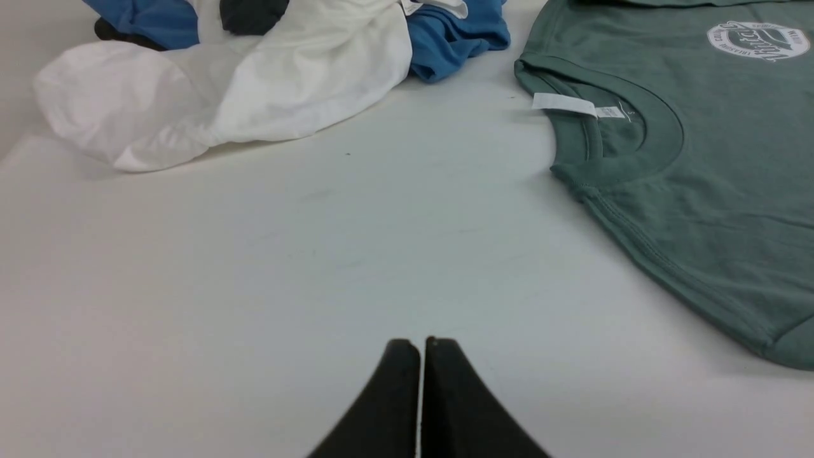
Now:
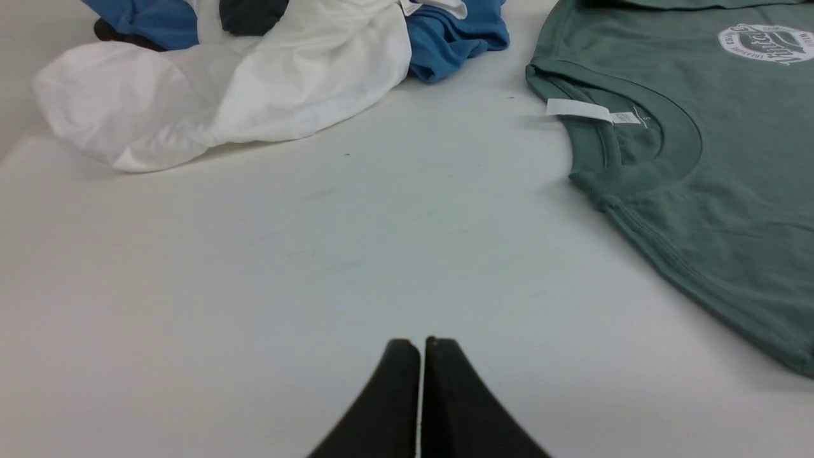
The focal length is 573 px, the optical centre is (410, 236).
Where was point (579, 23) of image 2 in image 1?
[570, 19]
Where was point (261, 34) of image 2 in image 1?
[261, 34]
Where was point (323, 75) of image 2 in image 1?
[324, 74]
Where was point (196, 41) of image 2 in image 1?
[196, 40]
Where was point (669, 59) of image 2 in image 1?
[656, 55]
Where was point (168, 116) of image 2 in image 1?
[168, 115]
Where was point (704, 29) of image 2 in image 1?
[694, 26]
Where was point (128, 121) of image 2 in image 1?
[130, 119]
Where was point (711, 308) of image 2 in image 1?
[683, 296]
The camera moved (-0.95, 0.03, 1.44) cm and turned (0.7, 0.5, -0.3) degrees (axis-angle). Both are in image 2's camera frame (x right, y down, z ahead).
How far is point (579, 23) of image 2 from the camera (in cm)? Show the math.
Match in image 1: (570, 19)
Lens distortion: small
With the camera's turn undone = (570, 19) rotated by (-0.7, -0.5, 0.3) degrees = (565, 28)
Shift in x = 565 − 579 = -14 px
Pixels from centre = 565 − 410 = 155 px
Depth = (focal length × move right − pixels from centre × move ahead) ÷ shift = (573 × (-0.95) − 155 × 1.44) ÷ (-14) = (-544.35 − 223.2) ÷ (-14) = -767.55 ÷ (-14) = 54.8 cm
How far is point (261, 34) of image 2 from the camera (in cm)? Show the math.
Match in image 1: (261, 34)
Lens distortion: small
With the camera's turn undone = (261, 34) rotated by (-0.7, -0.5, 0.3) degrees = (257, 41)
Shift in y = 41 − 34 = 7 px, too small to triangulate
Depth ≈ 49.0 cm
